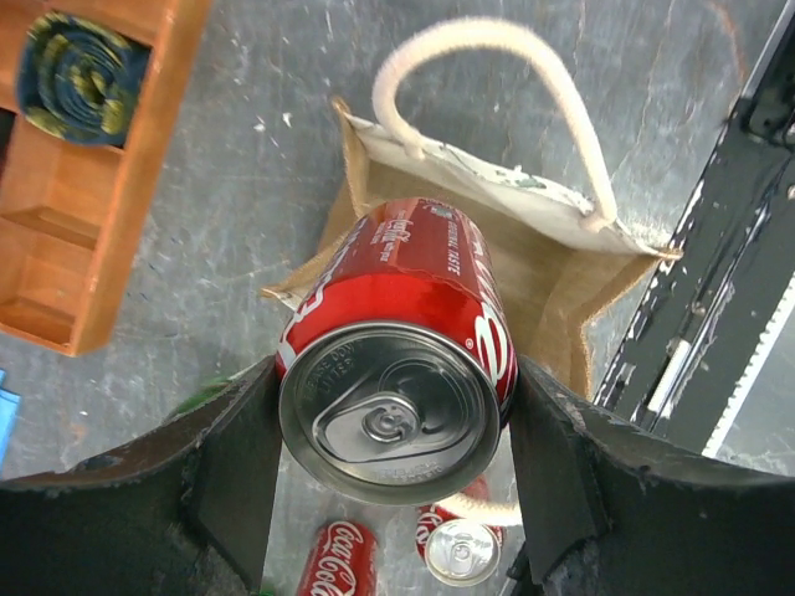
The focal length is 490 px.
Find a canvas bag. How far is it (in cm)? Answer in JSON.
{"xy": [567, 260], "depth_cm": 41.2}
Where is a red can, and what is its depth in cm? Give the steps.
Location: (340, 565)
Endpoints: (309, 558), (375, 558)
Size in the image = 375 - 309 = 66 px
Actual size: about 5.8 cm
Distance from the camera = focal length * actual size / size in the image = 490 * 5.8 / 66 = 43.1 cm
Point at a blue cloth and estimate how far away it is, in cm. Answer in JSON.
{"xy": [9, 402], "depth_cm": 44.5}
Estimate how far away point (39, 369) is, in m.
0.444
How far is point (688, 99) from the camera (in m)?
0.410
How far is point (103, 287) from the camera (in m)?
0.401
